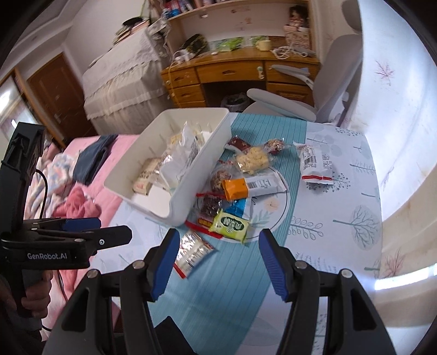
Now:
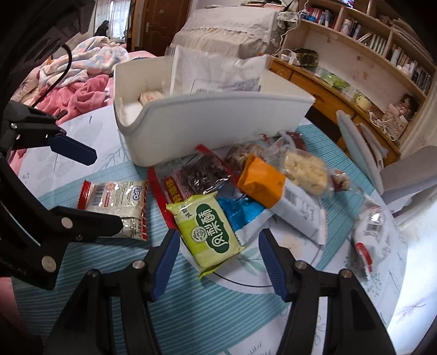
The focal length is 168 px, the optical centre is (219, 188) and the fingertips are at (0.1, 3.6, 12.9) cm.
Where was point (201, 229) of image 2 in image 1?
[229, 227]
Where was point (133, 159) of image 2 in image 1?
[175, 225]
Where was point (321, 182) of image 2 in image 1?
[264, 160]
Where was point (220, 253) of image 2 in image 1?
[242, 229]
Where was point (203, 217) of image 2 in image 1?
[226, 222]
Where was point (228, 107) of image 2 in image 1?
[195, 169]
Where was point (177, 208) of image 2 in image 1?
[214, 227]
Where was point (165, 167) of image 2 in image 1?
[192, 216]
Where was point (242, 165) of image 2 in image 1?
[222, 188]
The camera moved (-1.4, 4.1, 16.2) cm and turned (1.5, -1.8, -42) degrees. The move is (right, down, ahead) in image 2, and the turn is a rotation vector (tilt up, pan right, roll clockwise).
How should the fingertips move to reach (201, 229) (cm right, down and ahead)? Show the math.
Match in image 1: (229, 227)
Lens distortion: small
With the camera's turn undone = (229, 227) rotated by (-1.5, 1.8, 42) degrees = (204, 230)
Parallax in x = 204 − 201 = 3 px, too small to triangulate
Depth ≈ 13.5 cm
Right of the camera = (x − centre x) × depth / focal length = (201 − 219) × 13.5 / 168 = -1.4 cm
Down from the camera = (y − centre y) × depth / focal length = (229 − 188) × 13.5 / 168 = 3.3 cm
Offset = (right, down, depth) − fingertips = (-1.4, 3.3, 13.5) − (0.1, 3.6, 12.9) = (-1.5, -0.3, 0.6) cm
If I closed now, would that point be between the fingertips? maybe
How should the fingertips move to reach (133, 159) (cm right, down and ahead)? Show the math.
Match in image 1: (175, 225)
Lens distortion: too large to triangulate
Depth ≈ 17.3 cm
Right of the camera ≈ -9.8 cm
Down from the camera ≈ -3.3 cm
Offset = (right, down, depth) − fingertips = (-9.8, -3.3, 17.3) − (0.1, 3.6, 12.9) = (-9.9, -6.9, 4.4) cm
If I closed now, would that point be between the fingertips? no
